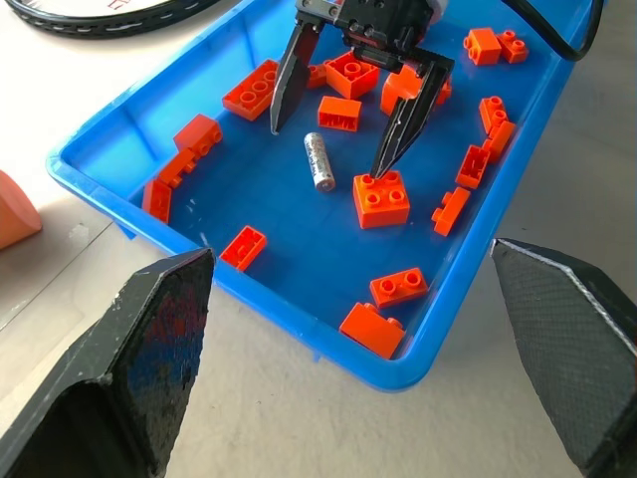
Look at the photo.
Input: Estimate the distance from the camera to the spot at pixel [119, 337].
A) 4.3 cm
B) 12.2 cm
C) 8.6 cm
D) 6.1 cm
Output: D
Input: Measure the straight-line distance from the spot at pixel [49, 254] to the spot at pixel [94, 19].
A) 15.9 cm
B) 24.1 cm
Output: B
Input: The spot at pixel [513, 50] further away than the spot at pixel [49, 254]?
A) No
B) Yes
Output: B
